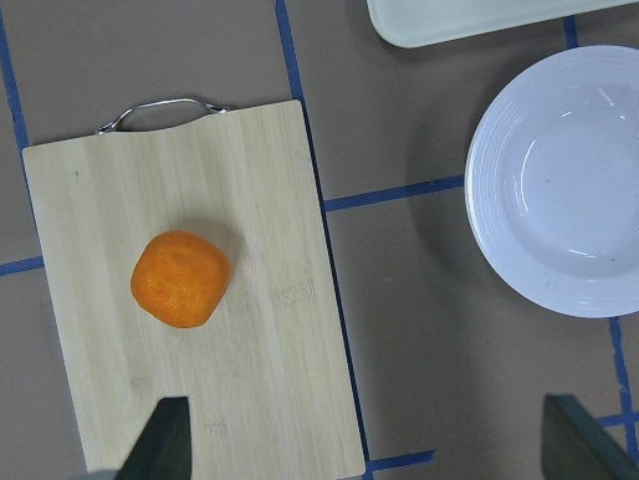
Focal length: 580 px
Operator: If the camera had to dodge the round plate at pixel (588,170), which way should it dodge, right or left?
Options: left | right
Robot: left
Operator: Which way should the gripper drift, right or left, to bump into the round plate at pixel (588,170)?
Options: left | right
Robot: right
